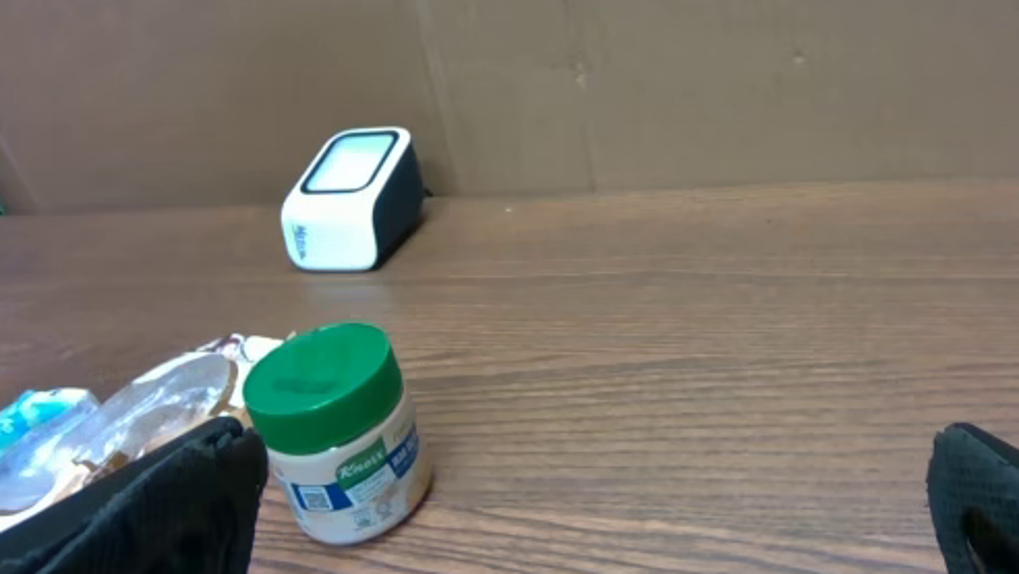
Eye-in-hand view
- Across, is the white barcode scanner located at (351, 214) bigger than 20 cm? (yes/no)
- no
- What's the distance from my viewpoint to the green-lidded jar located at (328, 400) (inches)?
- The depth is 11.2 in.
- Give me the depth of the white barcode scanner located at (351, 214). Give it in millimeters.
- 555 mm from the camera.
